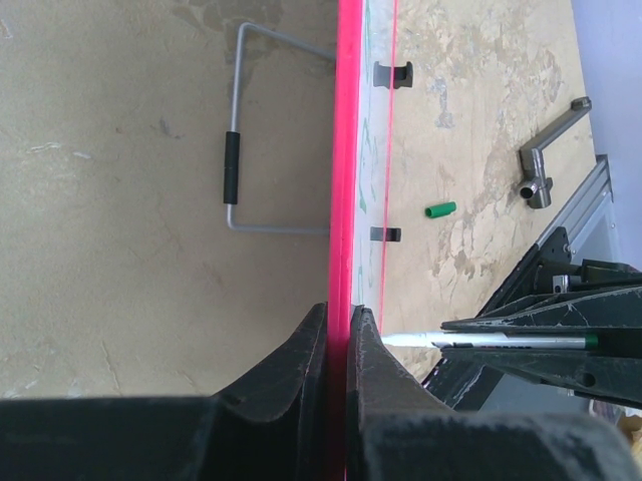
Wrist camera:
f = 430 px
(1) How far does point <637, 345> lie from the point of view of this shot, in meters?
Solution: 0.206
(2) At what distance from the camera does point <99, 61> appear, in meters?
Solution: 0.280
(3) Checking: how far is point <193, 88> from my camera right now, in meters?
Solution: 0.313
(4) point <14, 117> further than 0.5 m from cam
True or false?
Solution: false
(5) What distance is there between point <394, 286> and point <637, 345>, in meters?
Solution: 0.259
